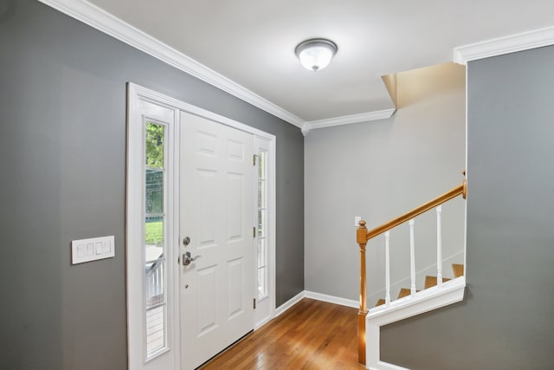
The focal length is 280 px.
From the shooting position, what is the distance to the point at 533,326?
5.87ft

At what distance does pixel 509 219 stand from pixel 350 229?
186cm

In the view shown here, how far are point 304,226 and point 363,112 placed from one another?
1684mm

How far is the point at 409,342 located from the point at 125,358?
1.99 metres

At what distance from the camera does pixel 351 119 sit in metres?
3.55

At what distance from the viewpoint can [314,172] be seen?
12.6 ft

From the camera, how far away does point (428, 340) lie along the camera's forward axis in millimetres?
2066

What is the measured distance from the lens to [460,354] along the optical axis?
1976 millimetres

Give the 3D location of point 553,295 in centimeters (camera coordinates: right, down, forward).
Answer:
(173, 69, 175)

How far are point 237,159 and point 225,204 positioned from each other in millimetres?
451

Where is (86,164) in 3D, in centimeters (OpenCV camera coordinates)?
(-105, -11, 154)

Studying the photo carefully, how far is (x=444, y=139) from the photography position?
309 cm

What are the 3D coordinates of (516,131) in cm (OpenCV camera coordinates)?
(159, -36, 186)

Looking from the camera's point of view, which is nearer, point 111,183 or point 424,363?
point 111,183

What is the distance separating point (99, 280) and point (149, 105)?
112 cm

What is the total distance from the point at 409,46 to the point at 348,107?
129 cm

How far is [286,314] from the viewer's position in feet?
10.9

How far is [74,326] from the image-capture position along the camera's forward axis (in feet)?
4.86

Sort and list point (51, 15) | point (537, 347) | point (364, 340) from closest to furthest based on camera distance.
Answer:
point (51, 15)
point (537, 347)
point (364, 340)

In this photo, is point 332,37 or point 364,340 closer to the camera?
point 332,37

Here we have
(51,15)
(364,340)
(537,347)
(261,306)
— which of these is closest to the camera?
(51,15)

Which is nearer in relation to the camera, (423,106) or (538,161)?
(538,161)

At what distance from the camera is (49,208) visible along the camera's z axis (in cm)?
139
